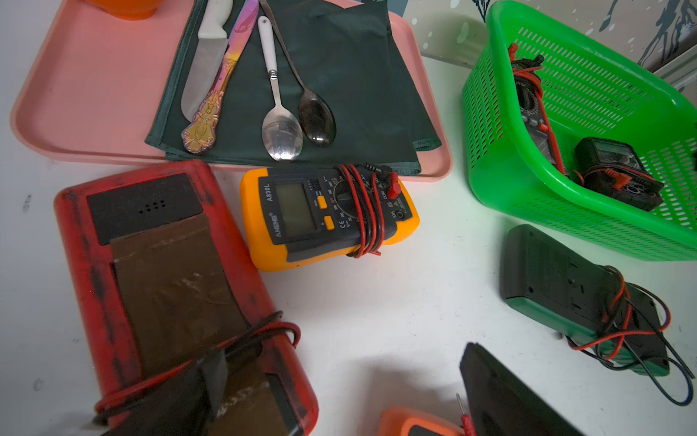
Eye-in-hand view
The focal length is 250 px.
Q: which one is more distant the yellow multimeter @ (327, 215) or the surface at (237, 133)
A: the surface at (237, 133)
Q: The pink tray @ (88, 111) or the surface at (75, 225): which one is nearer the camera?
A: the surface at (75, 225)
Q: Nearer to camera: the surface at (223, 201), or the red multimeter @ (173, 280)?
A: the red multimeter @ (173, 280)
